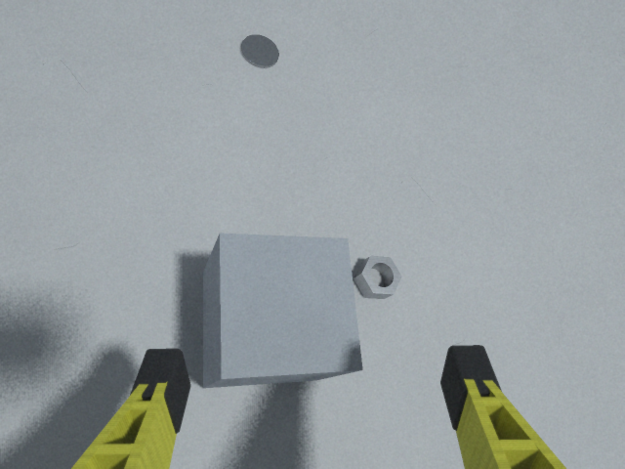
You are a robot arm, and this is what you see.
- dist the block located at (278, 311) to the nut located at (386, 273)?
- Estimated: 8.9 cm.
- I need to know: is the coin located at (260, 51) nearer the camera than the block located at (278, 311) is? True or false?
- false
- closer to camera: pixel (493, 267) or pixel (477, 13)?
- Pixel (493, 267).
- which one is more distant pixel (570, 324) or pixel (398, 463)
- It would be pixel (570, 324).
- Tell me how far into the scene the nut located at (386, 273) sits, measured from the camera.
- The nut located at (386, 273) sits about 23.7 cm away.
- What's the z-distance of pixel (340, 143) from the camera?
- 26.2 cm, roughly.
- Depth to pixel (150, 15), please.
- The camera is 25.1 cm from pixel (150, 15).
